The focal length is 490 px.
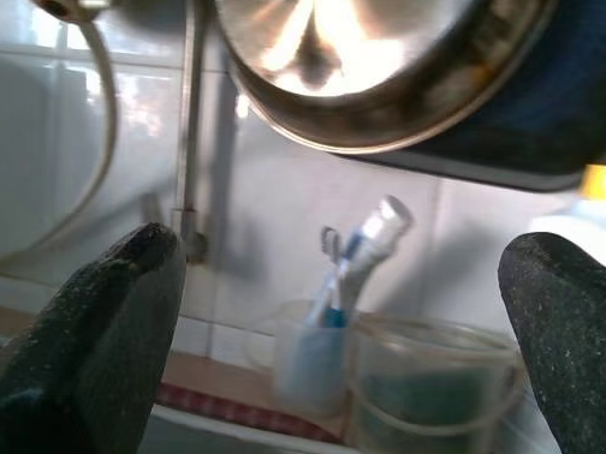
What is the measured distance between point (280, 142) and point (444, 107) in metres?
0.15

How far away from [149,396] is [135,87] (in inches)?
16.82

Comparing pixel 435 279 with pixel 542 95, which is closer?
pixel 542 95

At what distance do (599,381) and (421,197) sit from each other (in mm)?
342

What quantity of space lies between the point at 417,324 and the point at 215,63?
28.2 centimetres

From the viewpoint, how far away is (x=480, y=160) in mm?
360

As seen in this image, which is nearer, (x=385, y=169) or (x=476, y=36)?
(x=476, y=36)

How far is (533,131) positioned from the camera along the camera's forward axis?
338 mm

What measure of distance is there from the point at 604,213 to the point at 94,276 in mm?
323

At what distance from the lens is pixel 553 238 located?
94 mm

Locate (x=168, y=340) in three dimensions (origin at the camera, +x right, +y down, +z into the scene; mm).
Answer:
(-26, 22, 93)

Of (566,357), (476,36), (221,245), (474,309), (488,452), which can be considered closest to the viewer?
(566,357)

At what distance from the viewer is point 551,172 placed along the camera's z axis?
0.35m

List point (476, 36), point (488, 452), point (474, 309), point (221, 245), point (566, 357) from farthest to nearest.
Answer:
point (221, 245) > point (474, 309) > point (488, 452) > point (476, 36) > point (566, 357)

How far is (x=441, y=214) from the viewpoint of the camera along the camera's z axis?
0.40m

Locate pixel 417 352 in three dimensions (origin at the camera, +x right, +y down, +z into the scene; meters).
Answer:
(0.074, 0.081, 0.312)

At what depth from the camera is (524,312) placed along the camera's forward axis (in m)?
0.09

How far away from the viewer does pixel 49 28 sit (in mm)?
472

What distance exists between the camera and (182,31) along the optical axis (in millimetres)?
436

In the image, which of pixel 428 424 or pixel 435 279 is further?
pixel 435 279

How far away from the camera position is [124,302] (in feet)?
0.23

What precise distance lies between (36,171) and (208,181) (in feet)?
0.62

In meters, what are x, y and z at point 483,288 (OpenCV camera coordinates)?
(0.149, 0.051, 0.400)
